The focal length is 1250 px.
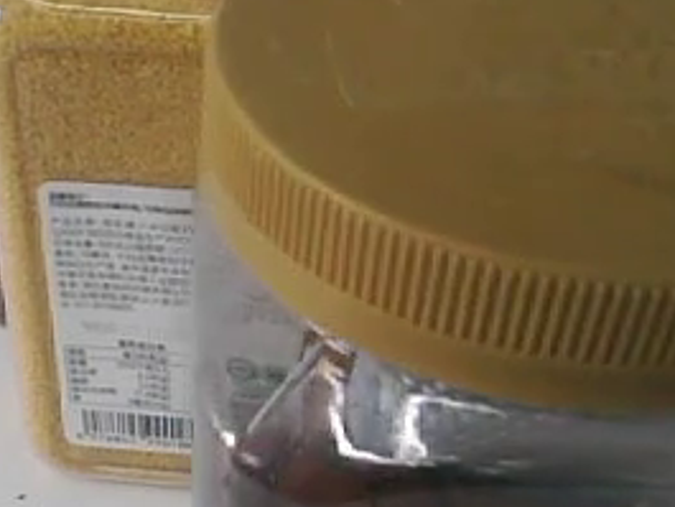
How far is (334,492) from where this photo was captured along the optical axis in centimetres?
15.6

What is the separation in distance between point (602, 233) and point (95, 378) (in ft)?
0.54

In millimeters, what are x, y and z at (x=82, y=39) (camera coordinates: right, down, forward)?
(-45, -38, 221)

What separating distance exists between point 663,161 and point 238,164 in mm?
46

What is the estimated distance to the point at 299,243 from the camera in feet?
0.46

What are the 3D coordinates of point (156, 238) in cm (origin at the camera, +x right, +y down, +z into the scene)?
(-3.6, -0.3, 24.7)

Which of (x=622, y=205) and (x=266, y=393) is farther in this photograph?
(x=266, y=393)

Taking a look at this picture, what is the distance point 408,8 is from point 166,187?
85mm

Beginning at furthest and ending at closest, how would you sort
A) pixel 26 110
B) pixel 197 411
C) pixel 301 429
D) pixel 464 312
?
pixel 26 110
pixel 197 411
pixel 301 429
pixel 464 312

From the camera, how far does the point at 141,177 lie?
238mm

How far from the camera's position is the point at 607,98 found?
0.15 metres

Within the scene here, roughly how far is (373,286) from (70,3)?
0.359 feet

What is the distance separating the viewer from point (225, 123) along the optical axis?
0.15 m

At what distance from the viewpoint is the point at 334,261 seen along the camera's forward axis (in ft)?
0.45

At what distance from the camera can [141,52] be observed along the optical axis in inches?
8.74

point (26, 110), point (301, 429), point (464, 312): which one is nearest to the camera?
point (464, 312)

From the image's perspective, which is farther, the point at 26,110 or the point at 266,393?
the point at 26,110

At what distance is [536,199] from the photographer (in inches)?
5.34

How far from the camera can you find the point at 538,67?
157mm

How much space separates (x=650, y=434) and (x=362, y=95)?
1.98 inches

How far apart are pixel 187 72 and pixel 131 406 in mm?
89

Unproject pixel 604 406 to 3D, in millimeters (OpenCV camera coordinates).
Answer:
(28, 16, 138)

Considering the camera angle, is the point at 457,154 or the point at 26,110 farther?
the point at 26,110
